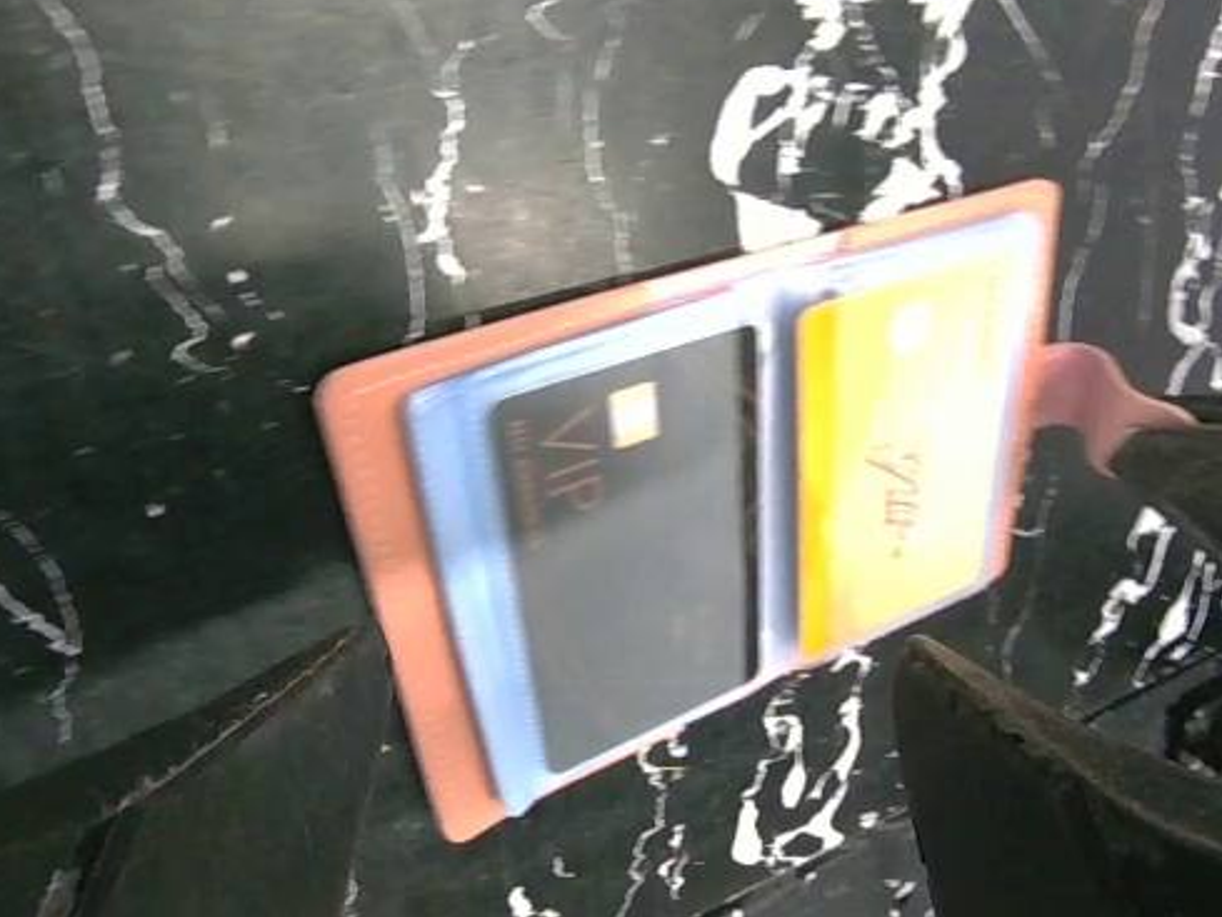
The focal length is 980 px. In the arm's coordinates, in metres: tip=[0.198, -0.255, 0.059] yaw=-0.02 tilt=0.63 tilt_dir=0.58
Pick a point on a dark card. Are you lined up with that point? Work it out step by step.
Dark card: pixel (623, 458)
Where the gripper would land, going straight down: (536, 547)
Error right in the picture ~ 0.018 m
Error up in the picture ~ 0.013 m
Picture right, in the arm's axes = (cos(yaw), sin(yaw)) = (cos(-0.02), sin(-0.02)) = (1.000, -0.020)
Picture up, in the arm's axes = (-sin(yaw), cos(yaw)) = (0.020, 1.000)
Move = error right * picture right + error up * picture up = 0.018 * (1.000, -0.020) + 0.013 * (0.020, 1.000) = (0.018, 0.013) m
Target = tip + move = (0.198, -0.255) + (0.018, 0.013) = (0.216, -0.242) m
Distance to move = sqrt(0.018**2 + 0.013**2) = 0.022 m
Lined up (within 0.02 m)? 0.022 >= 0.02, so no
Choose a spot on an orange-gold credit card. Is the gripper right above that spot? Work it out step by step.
Orange-gold credit card: pixel (910, 363)
Where the gripper would land, going straight down: (536, 547)
Error right in the picture ~ 0.082 m
Error up in the picture ~ 0.021 m
Picture right, in the arm's axes = (cos(yaw), sin(yaw)) = (cos(-0.02), sin(-0.02)) = (1.000, -0.020)
Picture up, in the arm's axes = (-sin(yaw), cos(yaw)) = (0.020, 1.000)
Move = error right * picture right + error up * picture up = 0.082 * (1.000, -0.020) + 0.021 * (0.020, 1.000) = (0.082, 0.019) m
Target = tip + move = (0.198, -0.255) + (0.082, 0.019) = (0.280, -0.236) m
Distance to move = sqrt(0.082**2 + 0.019**2) = 0.084 m
Lined up (within 0.02 m)? 0.084 >= 0.02, so no
